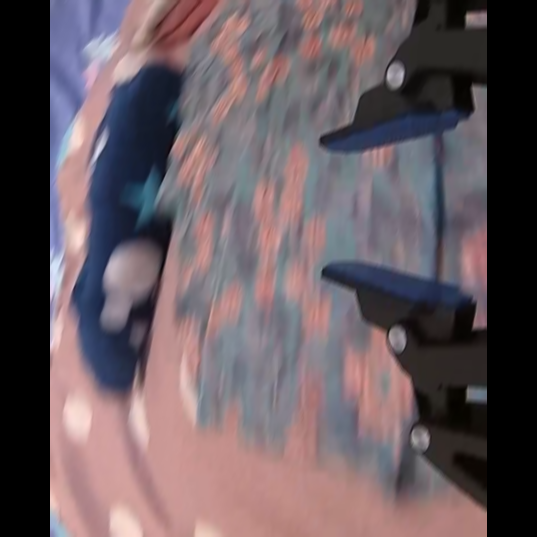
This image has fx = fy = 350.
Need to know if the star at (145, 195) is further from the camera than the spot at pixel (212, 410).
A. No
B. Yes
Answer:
B. Yes
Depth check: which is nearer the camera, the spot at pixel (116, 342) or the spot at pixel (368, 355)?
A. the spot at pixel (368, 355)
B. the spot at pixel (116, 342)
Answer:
A. the spot at pixel (368, 355)
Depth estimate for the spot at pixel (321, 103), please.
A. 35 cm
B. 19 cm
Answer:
B. 19 cm
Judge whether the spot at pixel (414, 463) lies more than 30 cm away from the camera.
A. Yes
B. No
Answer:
B. No
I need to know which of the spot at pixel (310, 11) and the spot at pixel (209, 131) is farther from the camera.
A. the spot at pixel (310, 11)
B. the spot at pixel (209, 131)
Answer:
B. the spot at pixel (209, 131)
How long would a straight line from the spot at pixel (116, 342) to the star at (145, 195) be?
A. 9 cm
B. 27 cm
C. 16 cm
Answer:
C. 16 cm
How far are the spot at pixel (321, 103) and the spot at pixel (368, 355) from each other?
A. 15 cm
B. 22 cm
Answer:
A. 15 cm
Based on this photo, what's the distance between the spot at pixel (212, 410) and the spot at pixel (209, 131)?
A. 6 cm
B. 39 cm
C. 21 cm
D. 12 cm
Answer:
C. 21 cm
